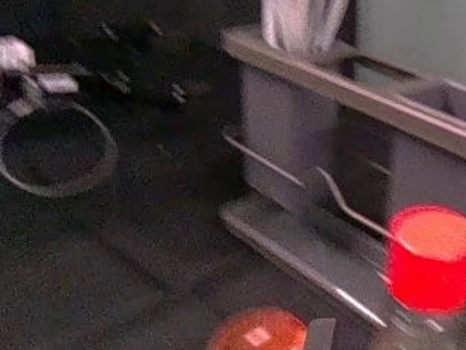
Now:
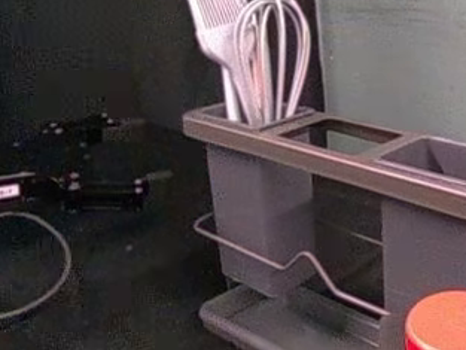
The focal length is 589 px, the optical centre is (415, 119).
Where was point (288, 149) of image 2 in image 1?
[317, 77]
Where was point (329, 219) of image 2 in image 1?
[348, 148]
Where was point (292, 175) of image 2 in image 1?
[319, 101]
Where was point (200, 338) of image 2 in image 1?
[220, 235]
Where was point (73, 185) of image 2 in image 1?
[124, 87]
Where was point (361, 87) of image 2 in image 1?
[394, 27]
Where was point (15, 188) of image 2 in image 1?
[74, 84]
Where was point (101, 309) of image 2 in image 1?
[137, 199]
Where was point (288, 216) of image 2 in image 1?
[310, 137]
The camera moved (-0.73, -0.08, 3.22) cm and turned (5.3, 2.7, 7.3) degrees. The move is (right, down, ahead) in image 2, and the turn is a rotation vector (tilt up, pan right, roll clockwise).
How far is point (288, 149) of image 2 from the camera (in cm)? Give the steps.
In image 1: (317, 77)
Lens distortion: small
Without the rotation = (317, 77) rotated by (-5.3, -2.7, -7.3) degrees = (287, 146)
Shift in y = 146 - 149 = -3 px, too small to triangulate
Estimated depth: about 32.5 cm
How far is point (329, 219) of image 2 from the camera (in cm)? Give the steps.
In image 1: (348, 148)
Lens distortion: small
Without the rotation = (348, 148) rotated by (-5.3, -2.7, -7.3) degrees = (327, 213)
Shift in y = 213 - 219 = -6 px, too small to triangulate
Estimated depth: about 60.5 cm
